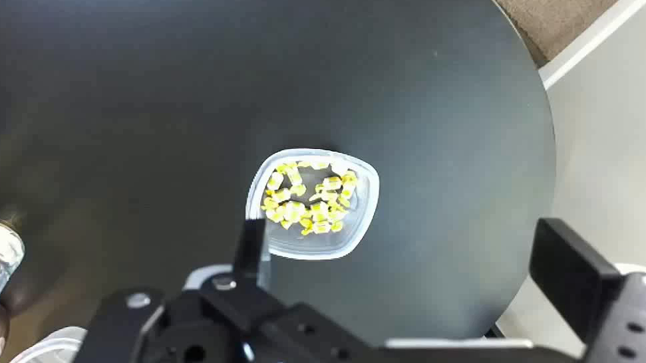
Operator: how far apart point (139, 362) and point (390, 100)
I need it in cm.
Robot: They're about 58.9 cm apart.
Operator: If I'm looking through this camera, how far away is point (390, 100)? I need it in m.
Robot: 0.648 m.
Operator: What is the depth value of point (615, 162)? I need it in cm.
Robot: Around 109.0 cm.
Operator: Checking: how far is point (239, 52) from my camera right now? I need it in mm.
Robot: 590 mm or so.
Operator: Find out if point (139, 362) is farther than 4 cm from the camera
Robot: Yes
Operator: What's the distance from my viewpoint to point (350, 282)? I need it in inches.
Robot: The camera is 31.6 in from point (350, 282).
